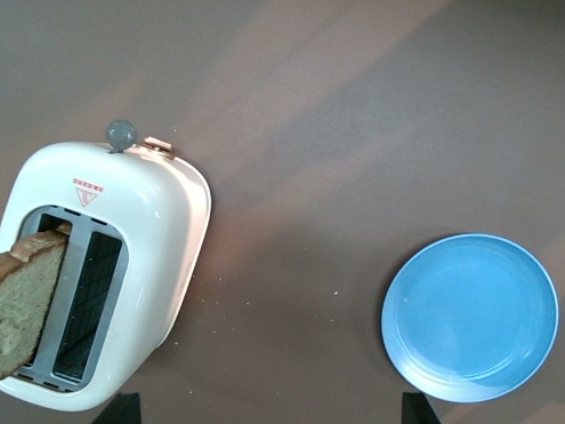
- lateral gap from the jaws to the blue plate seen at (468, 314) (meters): right 0.207
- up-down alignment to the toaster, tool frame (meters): up 0.049
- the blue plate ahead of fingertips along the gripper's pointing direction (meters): 0.351
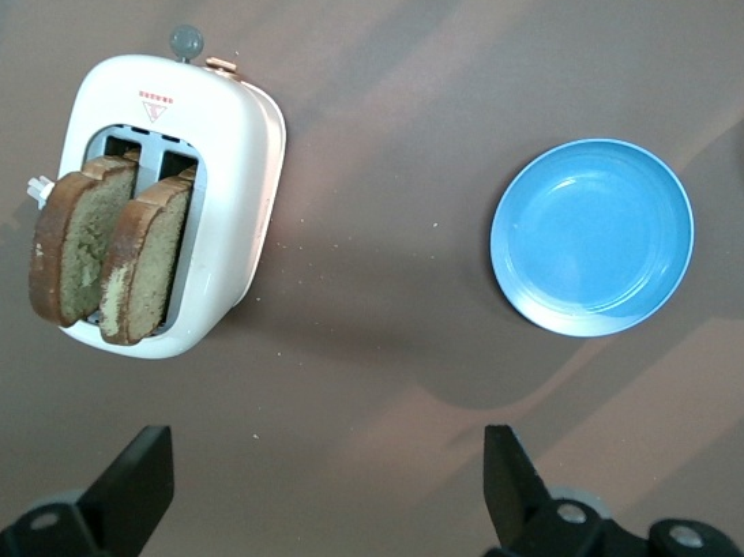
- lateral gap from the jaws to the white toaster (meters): left 0.085
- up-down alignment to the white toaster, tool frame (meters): up 0.086
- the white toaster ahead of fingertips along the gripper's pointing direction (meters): 0.221
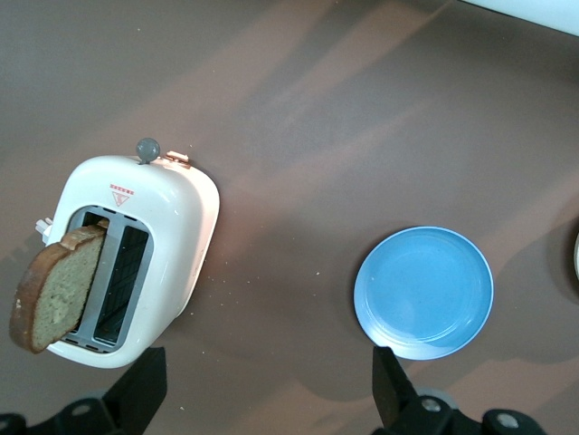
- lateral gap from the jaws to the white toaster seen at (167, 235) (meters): left 0.114
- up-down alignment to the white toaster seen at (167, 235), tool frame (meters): up 0.032
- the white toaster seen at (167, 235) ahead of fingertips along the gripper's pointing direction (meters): 0.188
